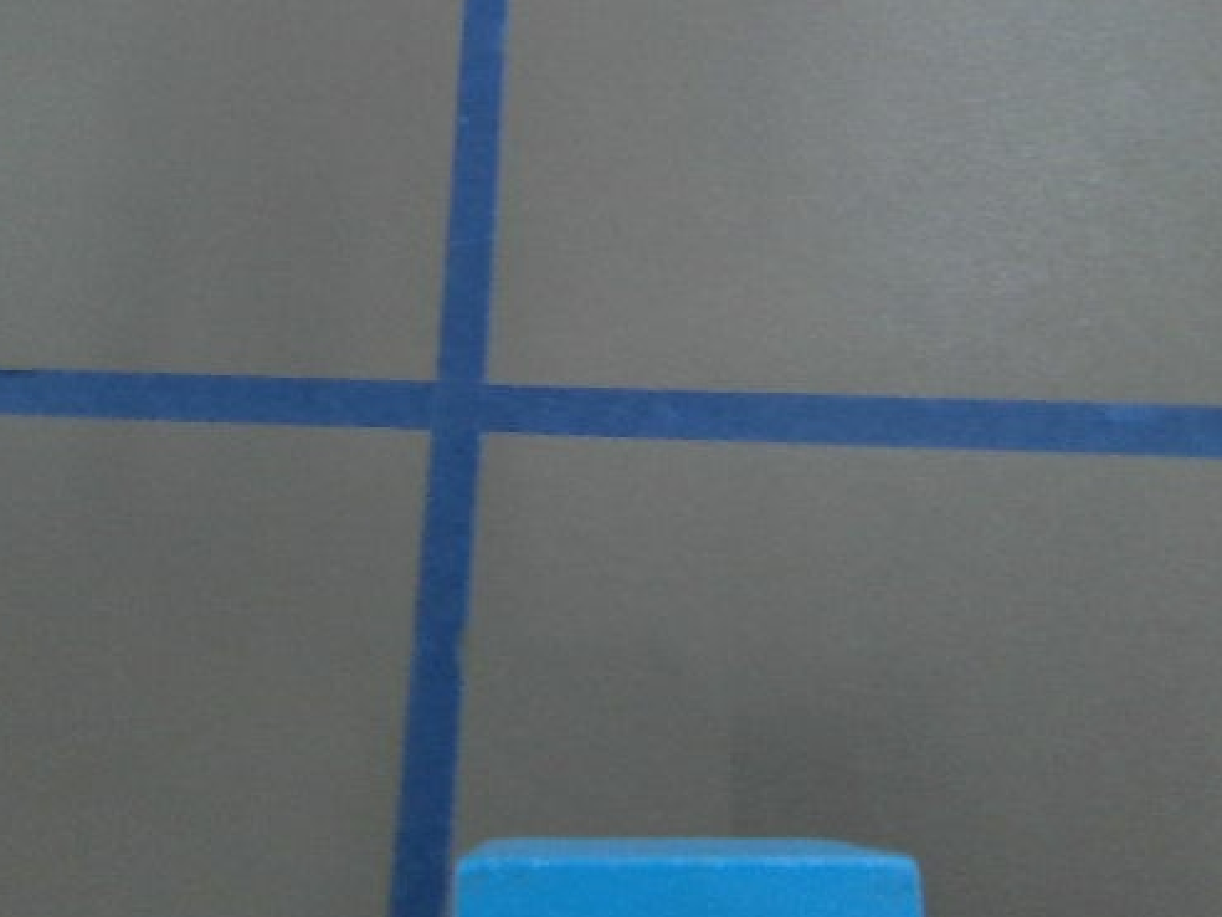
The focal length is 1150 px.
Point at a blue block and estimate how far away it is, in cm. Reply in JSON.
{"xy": [694, 905], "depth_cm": 12.7}
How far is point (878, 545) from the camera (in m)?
0.209
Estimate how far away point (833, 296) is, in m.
0.226
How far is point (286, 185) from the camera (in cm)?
24.7
